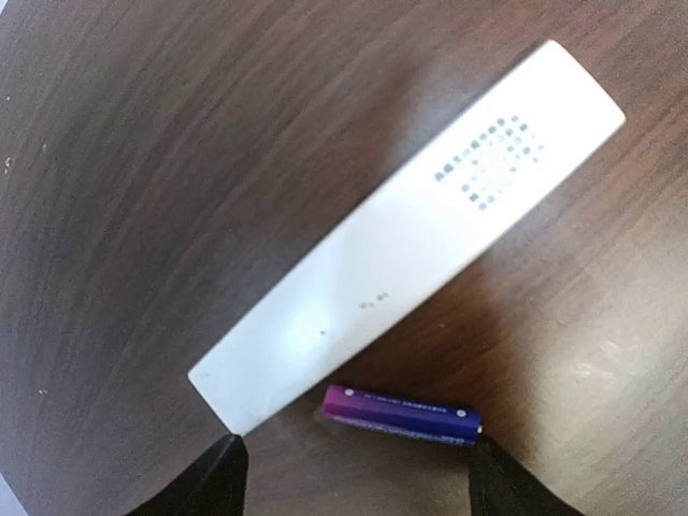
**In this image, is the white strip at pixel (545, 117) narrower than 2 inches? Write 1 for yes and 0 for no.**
1

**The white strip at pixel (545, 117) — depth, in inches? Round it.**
3 inches, roughly.

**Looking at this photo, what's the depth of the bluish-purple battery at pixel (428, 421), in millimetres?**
Maybe 89 millimetres.

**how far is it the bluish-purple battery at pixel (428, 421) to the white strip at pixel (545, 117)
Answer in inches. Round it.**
Around 3 inches, point to point.

